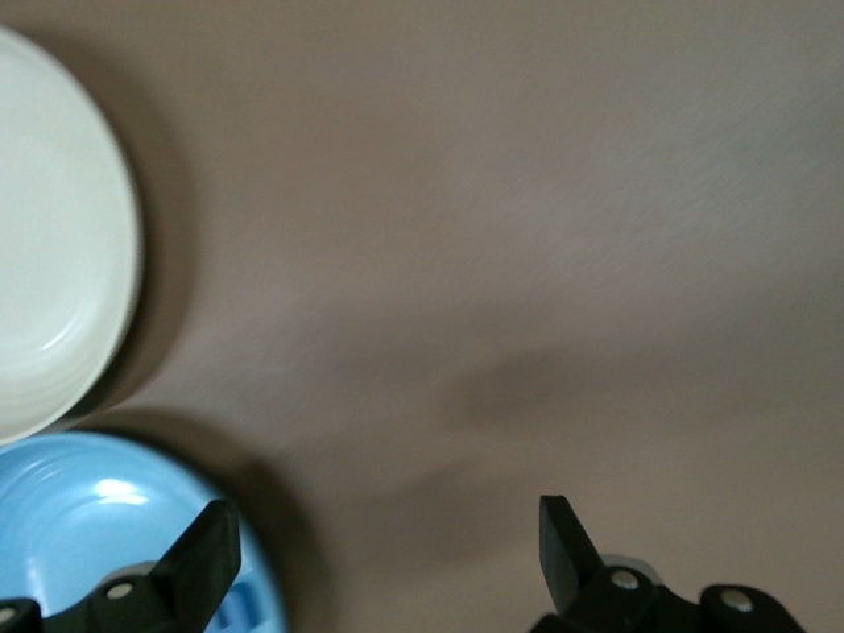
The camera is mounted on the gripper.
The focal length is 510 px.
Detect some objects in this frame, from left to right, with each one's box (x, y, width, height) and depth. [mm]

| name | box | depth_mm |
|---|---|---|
| white plate | [0, 28, 141, 416] | 246 |
| blue plate | [0, 431, 286, 202] | 258 |

